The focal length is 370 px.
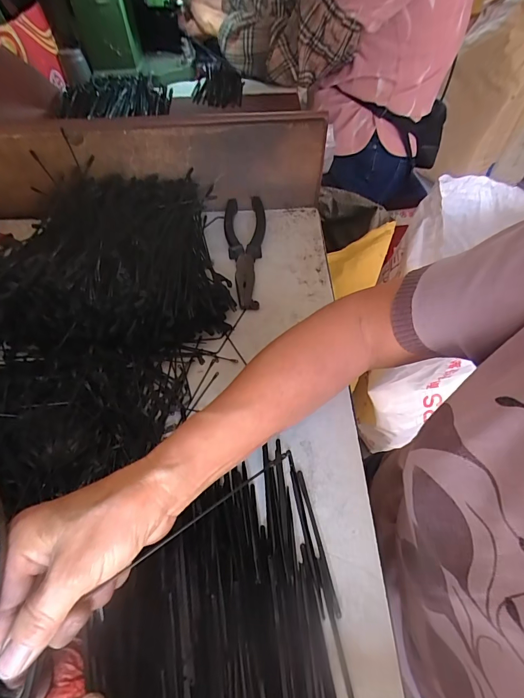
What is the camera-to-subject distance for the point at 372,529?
282 millimetres

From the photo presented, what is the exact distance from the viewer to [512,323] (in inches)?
8.53

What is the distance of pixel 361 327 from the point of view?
0.295 meters

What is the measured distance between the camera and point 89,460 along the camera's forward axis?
1.024 ft

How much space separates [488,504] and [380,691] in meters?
0.140

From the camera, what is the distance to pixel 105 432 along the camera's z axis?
0.320m

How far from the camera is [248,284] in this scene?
425 mm

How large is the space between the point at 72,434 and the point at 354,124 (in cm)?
80.5

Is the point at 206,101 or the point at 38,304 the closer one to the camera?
the point at 38,304

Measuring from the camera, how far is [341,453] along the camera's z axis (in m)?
0.317

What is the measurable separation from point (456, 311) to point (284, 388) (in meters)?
0.123

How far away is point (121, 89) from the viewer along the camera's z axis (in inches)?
27.35

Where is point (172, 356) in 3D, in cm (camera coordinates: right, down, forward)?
(-9.1, 0.8, 38.0)

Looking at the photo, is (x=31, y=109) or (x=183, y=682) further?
(x=31, y=109)

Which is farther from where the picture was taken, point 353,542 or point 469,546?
point 353,542

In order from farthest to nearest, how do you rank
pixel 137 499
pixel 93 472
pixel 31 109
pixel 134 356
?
pixel 31 109 > pixel 134 356 > pixel 93 472 > pixel 137 499

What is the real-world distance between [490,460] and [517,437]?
20mm

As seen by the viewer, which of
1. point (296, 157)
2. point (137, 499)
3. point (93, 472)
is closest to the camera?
point (137, 499)

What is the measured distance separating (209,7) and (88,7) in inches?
9.87

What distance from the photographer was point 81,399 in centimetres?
33.2

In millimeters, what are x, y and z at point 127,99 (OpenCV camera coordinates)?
(-244, -452, 674)

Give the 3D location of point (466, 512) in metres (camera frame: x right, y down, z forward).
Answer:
(0.115, 0.092, 0.211)

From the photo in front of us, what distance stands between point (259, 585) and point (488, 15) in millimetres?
2205
